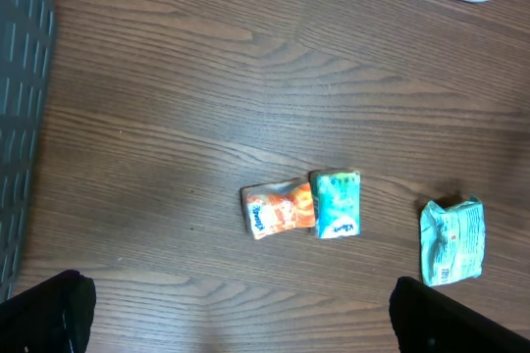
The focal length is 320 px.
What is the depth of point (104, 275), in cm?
35.4
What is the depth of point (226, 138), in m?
0.35
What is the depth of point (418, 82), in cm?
38.1
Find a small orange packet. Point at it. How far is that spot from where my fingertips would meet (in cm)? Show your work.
Where the fingertips would meet: pixel (236, 289), depth: about 9.5 cm
Small orange packet: pixel (278, 202), depth: about 34.1 cm
Ahead = object depth - fingertip depth = 34.1 - 9.5 = 24.6 cm
Right of the fingertips: about 4.3 cm
Down from the fingertips: about -0.7 cm
Distance = sqrt(ahead^2 + right^2 + down^2) = sqrt(24.6^2 + 4.3^2 + (-0.7)^2) = 25.0 cm
